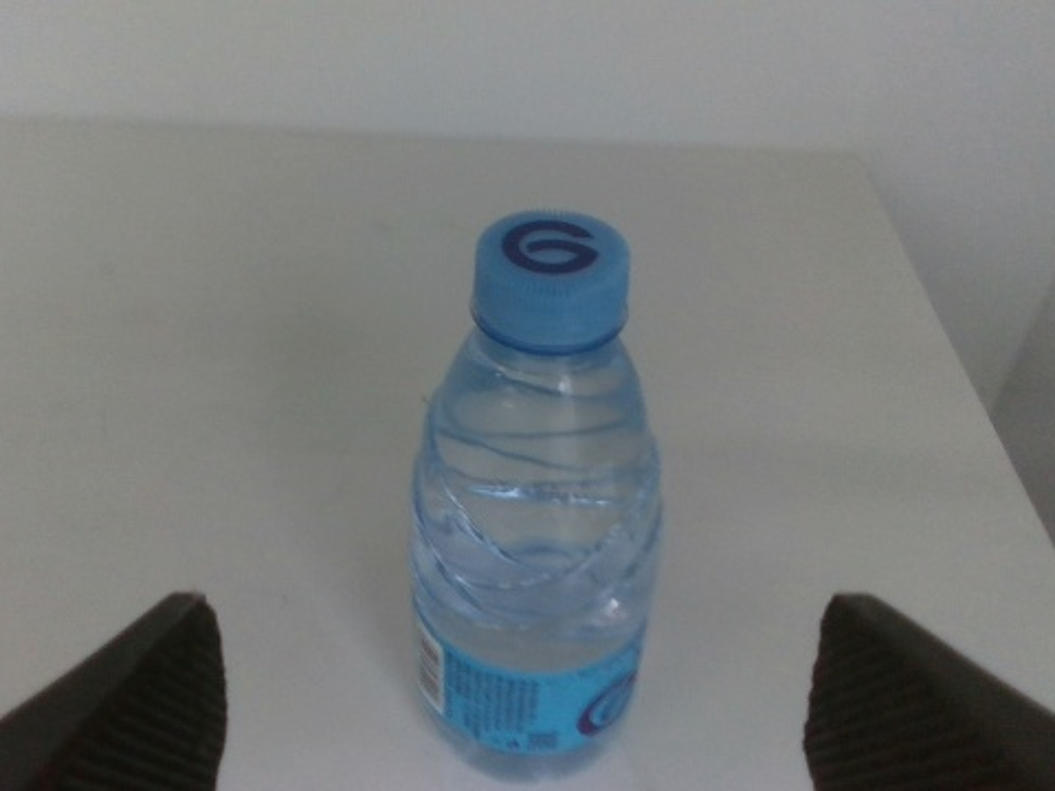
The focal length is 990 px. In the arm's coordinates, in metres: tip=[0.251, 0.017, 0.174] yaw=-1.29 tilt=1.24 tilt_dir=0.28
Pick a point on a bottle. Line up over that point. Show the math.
Bottle: at (535, 528)
Spot straight below the gripper: below the image
Offset right in the image ≈ 0.007 m
Offset up in the image ≈ 0.079 m
Image right, in the arm's axes = (cos(yaw), sin(yaw)) = (cos(-1.29), sin(-1.29)) = (0.277, -0.961)
Image up, in the arm's axes = (-sin(yaw), cos(yaw)) = (0.961, 0.277)
Move = offset right * image right + offset up * image up = 0.007 * (0.277, -0.961) + 0.079 * (0.961, 0.277) = (0.078, 0.015) m
Target = tip + move = (0.251, 0.017) + (0.078, 0.015) = (0.329, 0.032) m
Length of the move = sqrt(0.078^2 + 0.015^2) = 0.079 m
Lined up before the move (within 0.02 m)? 0.079 >= 0.02, so no
